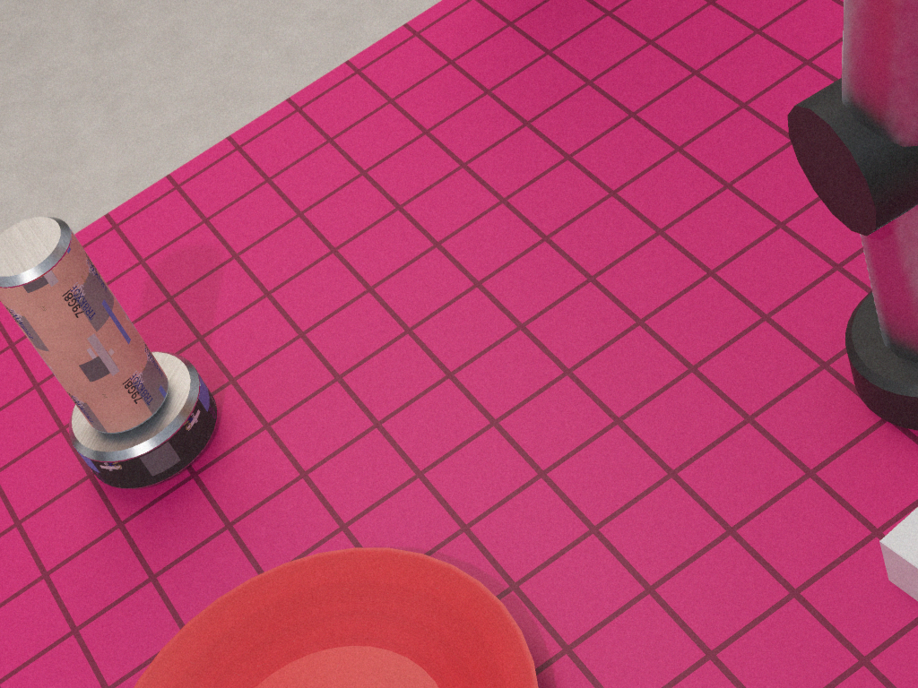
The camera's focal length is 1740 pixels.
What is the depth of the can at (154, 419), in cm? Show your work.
Real size ≈ 8.3 cm
Edges: (88, 465), (205, 385)
Apparent size = √((205 - 88)² + (465 - 385)²) = 142 px
Distance from the camera = focal length × real size / apparent size = 1740 × 8.3 / 142 = 101.7 cm
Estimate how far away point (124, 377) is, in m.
0.99
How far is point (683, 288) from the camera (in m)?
1.01
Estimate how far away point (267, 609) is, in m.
0.92
